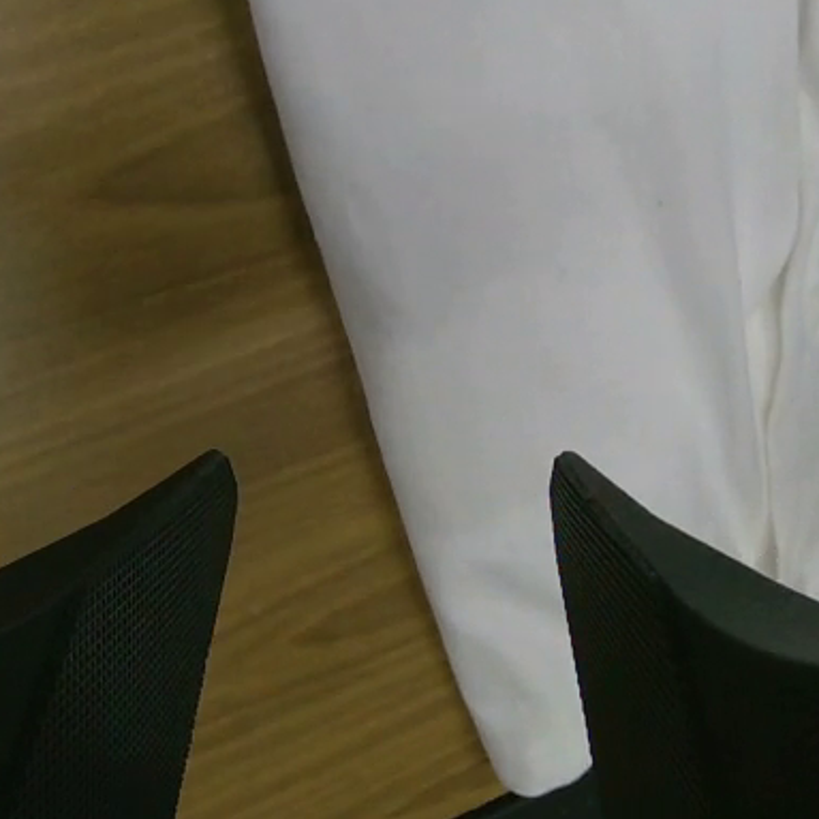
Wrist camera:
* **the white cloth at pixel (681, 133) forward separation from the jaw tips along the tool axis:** 9.7 cm
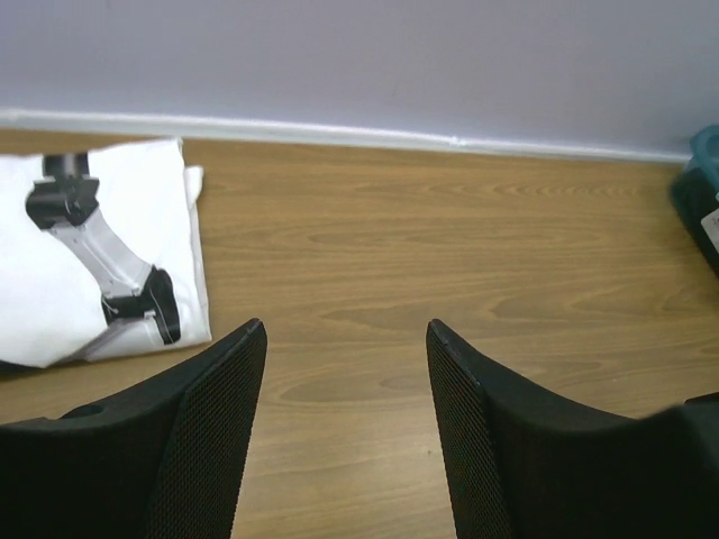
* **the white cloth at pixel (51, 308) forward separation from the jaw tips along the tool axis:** 12.7 cm
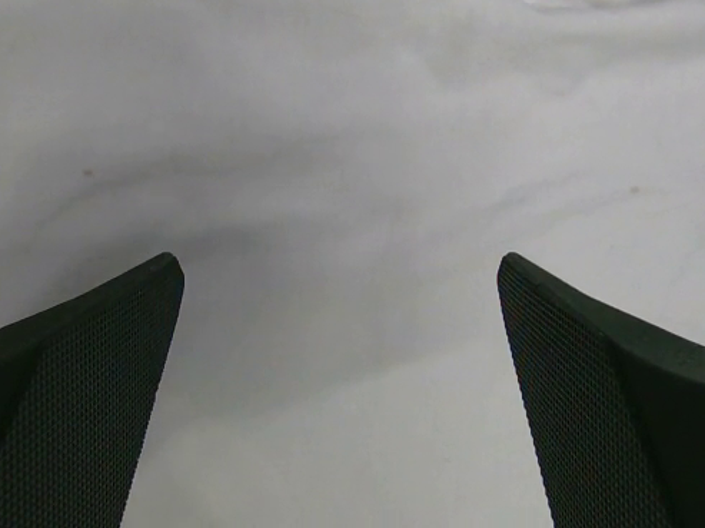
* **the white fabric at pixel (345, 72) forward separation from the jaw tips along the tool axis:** 7.5 cm
